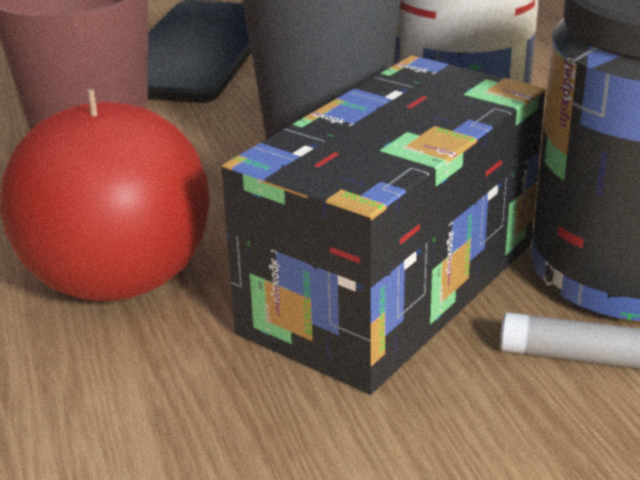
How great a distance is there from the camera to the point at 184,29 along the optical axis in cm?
68.4

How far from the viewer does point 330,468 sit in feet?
1.146

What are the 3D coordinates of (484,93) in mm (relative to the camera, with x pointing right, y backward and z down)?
(66, -421, -58)

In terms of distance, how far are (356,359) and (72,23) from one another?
7.94 inches

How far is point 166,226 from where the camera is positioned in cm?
40.1

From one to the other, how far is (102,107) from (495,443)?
0.198 m

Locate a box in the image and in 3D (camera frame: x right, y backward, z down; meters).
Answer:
[381,216], at (0.020, -0.346, -0.008)

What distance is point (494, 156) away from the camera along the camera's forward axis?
0.404 metres

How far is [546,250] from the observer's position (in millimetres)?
422

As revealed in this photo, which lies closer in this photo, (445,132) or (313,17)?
(445,132)

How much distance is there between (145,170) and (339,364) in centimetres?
10.3

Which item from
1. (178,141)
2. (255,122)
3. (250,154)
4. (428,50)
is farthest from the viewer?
(255,122)

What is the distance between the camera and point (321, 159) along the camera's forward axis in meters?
0.375

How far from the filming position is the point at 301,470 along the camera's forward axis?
34.9 cm

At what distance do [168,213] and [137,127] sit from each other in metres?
0.036

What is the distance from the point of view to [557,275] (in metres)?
0.419

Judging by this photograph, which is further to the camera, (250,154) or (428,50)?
(428,50)

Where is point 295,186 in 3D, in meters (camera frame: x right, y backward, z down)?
(-0.008, -0.358, -0.018)
